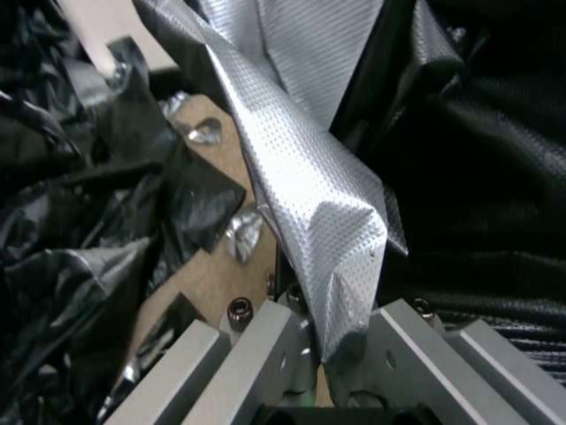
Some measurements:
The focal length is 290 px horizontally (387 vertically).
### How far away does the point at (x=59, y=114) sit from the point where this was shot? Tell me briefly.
Looks like 46.5 centimeters.

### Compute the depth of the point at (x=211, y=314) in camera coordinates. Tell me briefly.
Close to 34.4 centimeters.

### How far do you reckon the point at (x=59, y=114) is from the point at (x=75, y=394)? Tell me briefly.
They're about 34.5 centimeters apart.

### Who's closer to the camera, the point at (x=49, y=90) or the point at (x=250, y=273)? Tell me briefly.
The point at (x=250, y=273) is nearer.

